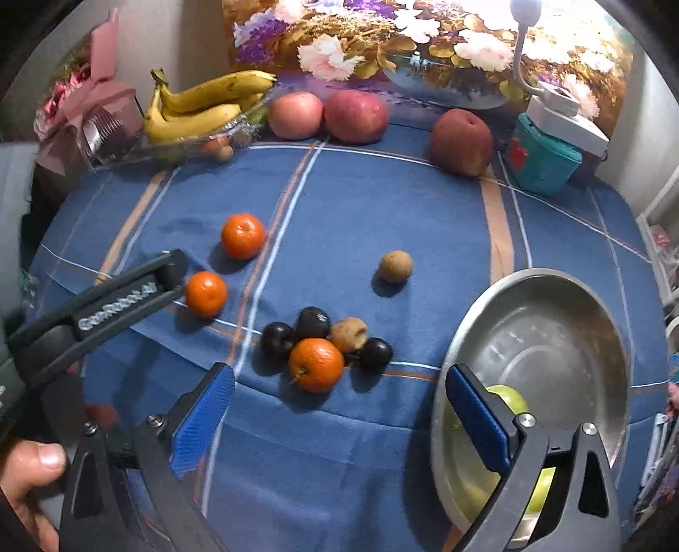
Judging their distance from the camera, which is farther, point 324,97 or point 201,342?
point 324,97

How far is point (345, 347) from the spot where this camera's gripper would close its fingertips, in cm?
4.0

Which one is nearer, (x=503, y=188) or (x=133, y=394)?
(x=133, y=394)

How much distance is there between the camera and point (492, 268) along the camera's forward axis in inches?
7.81

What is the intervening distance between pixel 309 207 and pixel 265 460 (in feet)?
0.72

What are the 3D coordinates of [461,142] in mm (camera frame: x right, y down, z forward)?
(127, -154, 213)

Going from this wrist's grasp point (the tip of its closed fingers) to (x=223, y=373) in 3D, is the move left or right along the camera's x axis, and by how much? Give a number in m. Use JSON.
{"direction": "left", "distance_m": 0.051}

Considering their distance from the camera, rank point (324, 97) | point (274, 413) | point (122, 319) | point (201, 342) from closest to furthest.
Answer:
point (122, 319) → point (274, 413) → point (201, 342) → point (324, 97)

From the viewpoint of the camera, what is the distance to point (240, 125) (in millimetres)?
242

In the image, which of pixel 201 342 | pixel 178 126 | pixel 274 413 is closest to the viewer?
pixel 274 413

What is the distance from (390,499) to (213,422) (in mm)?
137

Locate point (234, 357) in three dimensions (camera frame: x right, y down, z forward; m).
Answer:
(-0.080, 0.051, 0.185)

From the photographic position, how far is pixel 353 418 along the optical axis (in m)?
0.16

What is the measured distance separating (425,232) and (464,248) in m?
0.04

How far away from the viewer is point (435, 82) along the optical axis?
0.23 metres

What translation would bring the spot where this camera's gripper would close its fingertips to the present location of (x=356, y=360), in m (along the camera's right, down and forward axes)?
(0.012, 0.012, 0.051)

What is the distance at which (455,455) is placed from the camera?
14.3 centimetres

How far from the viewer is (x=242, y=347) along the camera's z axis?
0.617ft

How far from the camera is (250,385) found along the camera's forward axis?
0.578ft

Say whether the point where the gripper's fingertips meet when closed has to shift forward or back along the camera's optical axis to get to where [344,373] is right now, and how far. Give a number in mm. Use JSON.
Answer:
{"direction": "forward", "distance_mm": 48}

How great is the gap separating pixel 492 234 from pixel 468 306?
82 millimetres

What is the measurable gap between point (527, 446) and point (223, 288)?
210mm

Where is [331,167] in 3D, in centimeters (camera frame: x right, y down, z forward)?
(-0.8, -13.5, 25.9)

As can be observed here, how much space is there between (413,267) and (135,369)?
10.52 inches

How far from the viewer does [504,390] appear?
13.9cm

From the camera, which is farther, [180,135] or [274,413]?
[180,135]

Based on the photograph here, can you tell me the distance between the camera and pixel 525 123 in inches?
7.77
